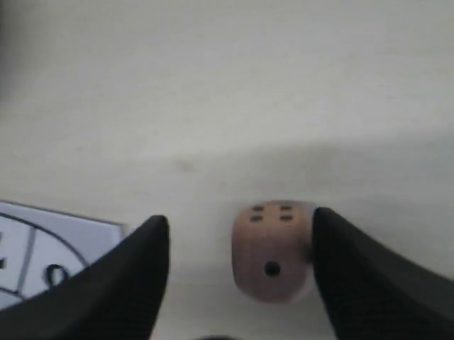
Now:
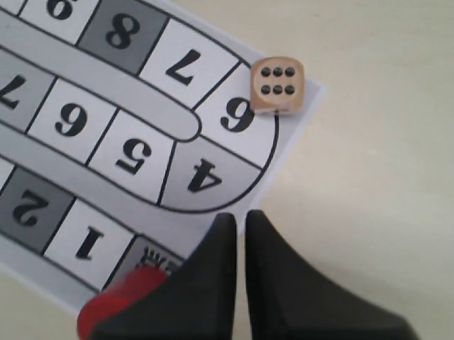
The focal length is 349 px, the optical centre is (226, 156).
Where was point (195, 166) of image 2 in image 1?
out of view
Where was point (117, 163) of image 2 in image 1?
out of view
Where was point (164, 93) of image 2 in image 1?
out of view
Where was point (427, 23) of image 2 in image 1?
[182, 113]
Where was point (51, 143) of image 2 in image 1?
out of view
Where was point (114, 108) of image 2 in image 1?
out of view
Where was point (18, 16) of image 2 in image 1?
out of view
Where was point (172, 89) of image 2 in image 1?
out of view
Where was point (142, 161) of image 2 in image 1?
out of view
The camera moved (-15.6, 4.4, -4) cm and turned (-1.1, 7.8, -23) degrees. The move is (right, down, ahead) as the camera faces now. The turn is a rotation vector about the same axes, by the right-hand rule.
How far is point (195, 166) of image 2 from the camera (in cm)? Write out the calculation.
In image 1: out of view, so can't triangulate
Depth: about 22.4 cm
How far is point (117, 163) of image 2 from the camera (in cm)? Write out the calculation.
In image 1: out of view, so can't triangulate
Depth: about 22.9 cm
